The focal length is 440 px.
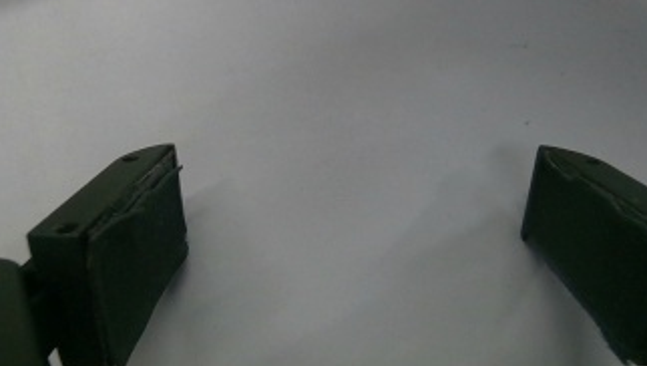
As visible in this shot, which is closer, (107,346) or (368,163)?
(107,346)

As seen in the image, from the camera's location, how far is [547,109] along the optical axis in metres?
0.117

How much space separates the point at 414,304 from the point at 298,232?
3.1 cm

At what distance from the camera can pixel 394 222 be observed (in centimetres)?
10.4

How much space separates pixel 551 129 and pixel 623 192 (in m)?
0.046

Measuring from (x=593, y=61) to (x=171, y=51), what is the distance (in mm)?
122

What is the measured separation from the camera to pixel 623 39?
128 mm

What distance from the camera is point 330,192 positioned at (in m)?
0.106

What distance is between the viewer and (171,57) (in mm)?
123

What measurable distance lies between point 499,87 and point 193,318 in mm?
99

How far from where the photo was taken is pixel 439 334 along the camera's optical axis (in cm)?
9.3

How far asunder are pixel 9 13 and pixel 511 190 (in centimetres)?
15.2

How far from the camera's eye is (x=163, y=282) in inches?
3.21

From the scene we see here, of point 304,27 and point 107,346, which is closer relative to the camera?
point 107,346

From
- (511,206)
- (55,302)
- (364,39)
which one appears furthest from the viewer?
(364,39)

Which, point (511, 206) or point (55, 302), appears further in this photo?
point (511, 206)

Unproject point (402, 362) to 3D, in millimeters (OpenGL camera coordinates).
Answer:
(17, -37, -91)

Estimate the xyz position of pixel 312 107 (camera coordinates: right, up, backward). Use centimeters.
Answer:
(-0.3, 2.0, -11.6)

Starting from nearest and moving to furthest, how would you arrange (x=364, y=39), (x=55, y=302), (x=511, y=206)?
(x=55, y=302)
(x=511, y=206)
(x=364, y=39)

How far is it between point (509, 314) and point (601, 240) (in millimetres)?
31

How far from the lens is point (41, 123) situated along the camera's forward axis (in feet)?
0.368

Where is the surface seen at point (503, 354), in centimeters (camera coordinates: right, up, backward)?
(3.8, -3.6, -9.2)

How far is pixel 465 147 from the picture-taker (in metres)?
0.112
